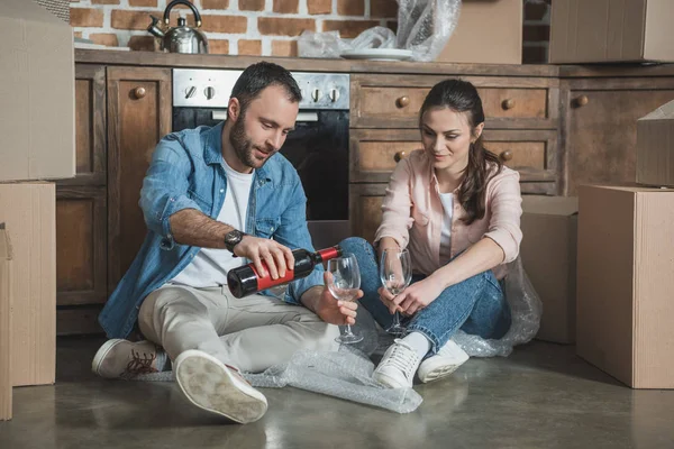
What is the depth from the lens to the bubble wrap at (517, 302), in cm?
281.8
